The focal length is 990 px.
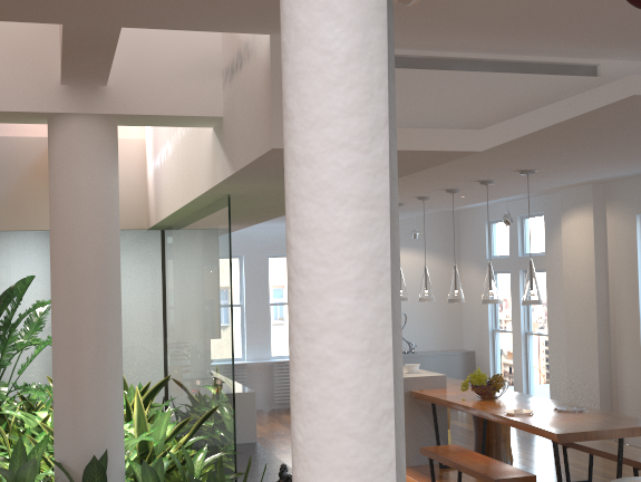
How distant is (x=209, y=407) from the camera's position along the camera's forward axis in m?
6.57

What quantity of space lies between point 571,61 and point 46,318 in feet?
17.1

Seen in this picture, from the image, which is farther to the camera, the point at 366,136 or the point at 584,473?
the point at 584,473

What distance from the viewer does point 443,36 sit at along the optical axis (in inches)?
154

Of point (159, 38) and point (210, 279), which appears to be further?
point (210, 279)

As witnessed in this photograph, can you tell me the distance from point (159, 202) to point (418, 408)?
10.5 ft

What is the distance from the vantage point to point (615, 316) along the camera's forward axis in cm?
1013

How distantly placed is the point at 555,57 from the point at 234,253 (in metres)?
9.82

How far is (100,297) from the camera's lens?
4763 mm

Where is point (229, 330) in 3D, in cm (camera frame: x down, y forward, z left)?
(52, 576, 53)

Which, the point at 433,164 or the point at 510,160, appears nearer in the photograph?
the point at 433,164

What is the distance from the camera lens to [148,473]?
491 cm

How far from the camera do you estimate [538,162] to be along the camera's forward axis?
6709 mm

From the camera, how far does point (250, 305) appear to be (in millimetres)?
13843

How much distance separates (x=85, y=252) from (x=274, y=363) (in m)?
9.24

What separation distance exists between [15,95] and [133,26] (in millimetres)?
1226

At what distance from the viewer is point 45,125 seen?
29.4ft

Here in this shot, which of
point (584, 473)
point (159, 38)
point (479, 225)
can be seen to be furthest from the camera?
point (479, 225)

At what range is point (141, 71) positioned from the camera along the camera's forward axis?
4830 millimetres

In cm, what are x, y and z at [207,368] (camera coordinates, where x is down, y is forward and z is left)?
(85, 659, 74)

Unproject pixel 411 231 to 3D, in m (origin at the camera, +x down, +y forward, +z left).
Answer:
(-0.13, 13.15, -1.22)

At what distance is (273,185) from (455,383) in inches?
199

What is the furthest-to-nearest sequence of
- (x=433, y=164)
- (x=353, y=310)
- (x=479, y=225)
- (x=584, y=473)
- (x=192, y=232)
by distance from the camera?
(x=479, y=225) → (x=584, y=473) → (x=192, y=232) → (x=433, y=164) → (x=353, y=310)
